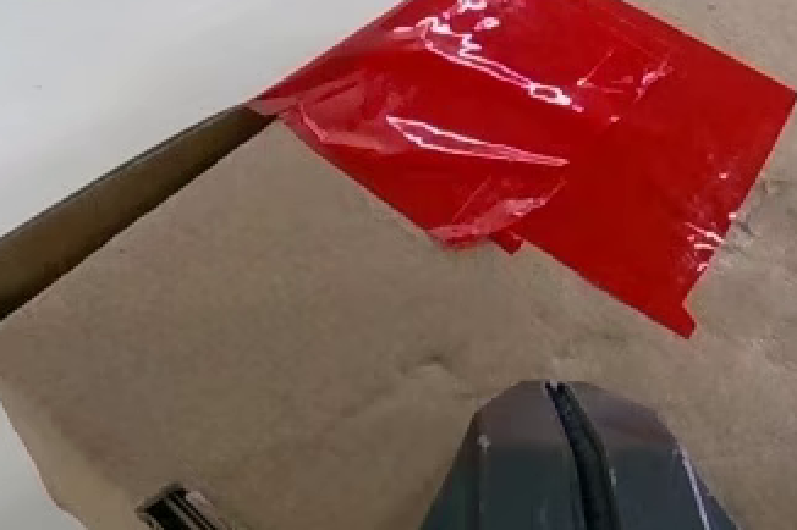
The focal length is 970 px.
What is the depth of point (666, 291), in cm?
11.4
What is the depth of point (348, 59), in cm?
12.7
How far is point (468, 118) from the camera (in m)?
0.124
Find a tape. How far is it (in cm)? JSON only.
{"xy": [539, 120], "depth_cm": 12.5}
